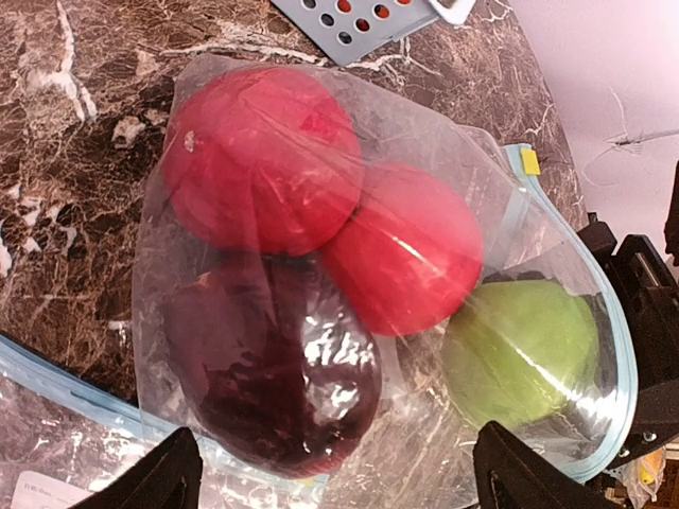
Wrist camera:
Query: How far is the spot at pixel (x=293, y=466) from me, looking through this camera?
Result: Depth: 9.8 cm.
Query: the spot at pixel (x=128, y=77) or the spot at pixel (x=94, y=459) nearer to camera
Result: The closer one is the spot at pixel (x=94, y=459).
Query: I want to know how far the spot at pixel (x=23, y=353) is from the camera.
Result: I'd say 10.1 cm.
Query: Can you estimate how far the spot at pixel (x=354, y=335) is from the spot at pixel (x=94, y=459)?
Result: Looks like 12.3 cm.
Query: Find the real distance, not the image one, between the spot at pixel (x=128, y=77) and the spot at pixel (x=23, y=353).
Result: That's roughly 12.5 cm.
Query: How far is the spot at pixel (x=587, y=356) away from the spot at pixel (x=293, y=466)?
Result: My estimate is 11.3 cm.
